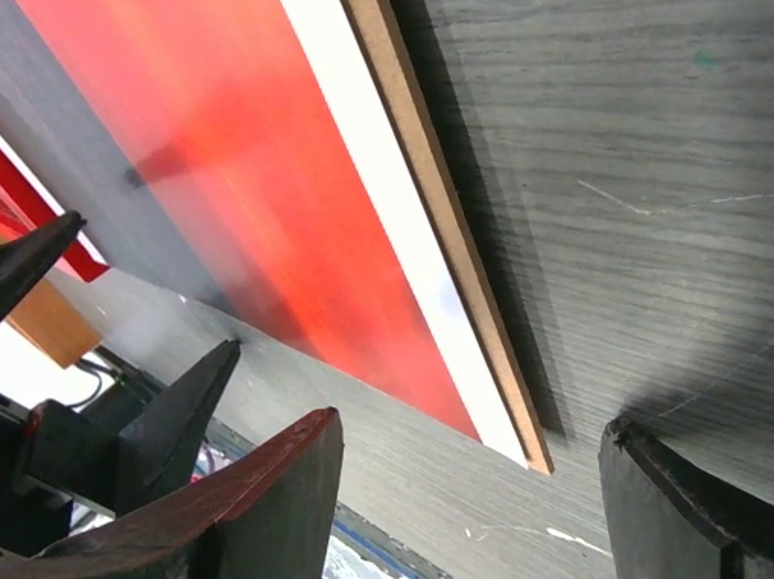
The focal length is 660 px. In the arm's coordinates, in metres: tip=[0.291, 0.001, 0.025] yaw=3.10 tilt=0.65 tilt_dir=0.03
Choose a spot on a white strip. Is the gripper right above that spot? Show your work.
White strip: at (339, 58)
Where the gripper would land: (502, 389)
Gap right in the picture ≈ -0.032 m
Gap up in the picture ≈ 0.074 m
Picture right, in the arm's axes = (cos(yaw), sin(yaw)) = (cos(3.10), sin(3.10)) = (-0.999, 0.042)
Picture up, in the arm's axes = (-sin(yaw), cos(yaw)) = (-0.042, -0.999)
Move = gap right × picture right + gap up × picture up = -0.032 × (-0.999, 0.042) + 0.074 × (-0.042, -0.999) = (0.029, -0.075) m
Target = tip + move = (0.291, 0.001) + (0.029, -0.075) = (0.320, -0.074) m
Distance to move = √(0.029² + (-0.075)²) = 0.080 m
Lined up (within 0.02 m)? 0.080 ≥ 0.02, so no
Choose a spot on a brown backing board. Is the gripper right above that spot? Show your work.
Brown backing board: at (393, 75)
Where the gripper would land: (502, 389)
Gap right in the picture ≈ -0.021 m
Gap up in the picture ≈ 0.073 m
Picture right, in the arm's axes = (cos(yaw), sin(yaw)) = (cos(3.10), sin(3.10)) = (-0.999, 0.042)
Picture up, in the arm's axes = (-sin(yaw), cos(yaw)) = (-0.042, -0.999)
Move = gap right × picture right + gap up × picture up = -0.021 × (-0.999, 0.042) + 0.073 × (-0.042, -0.999) = (0.018, -0.074) m
Target = tip + move = (0.291, 0.001) + (0.018, -0.074) = (0.309, -0.073) m
Distance to move = √(0.018² + (-0.074)²) = 0.076 m
Lined up (within 0.02 m)? 0.076 ≥ 0.02, so no
